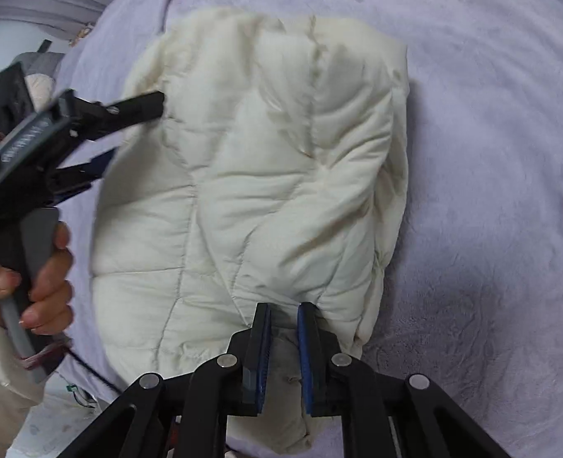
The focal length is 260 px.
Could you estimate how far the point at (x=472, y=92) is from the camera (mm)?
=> Roughly 119 mm
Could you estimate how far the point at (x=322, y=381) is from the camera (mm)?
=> Roughly 62 mm
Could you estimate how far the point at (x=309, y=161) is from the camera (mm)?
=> Roughly 102 mm
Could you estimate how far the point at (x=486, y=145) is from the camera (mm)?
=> Roughly 115 mm
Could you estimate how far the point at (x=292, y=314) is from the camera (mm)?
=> Roughly 105 mm
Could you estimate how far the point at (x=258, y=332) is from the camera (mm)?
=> Roughly 84 mm
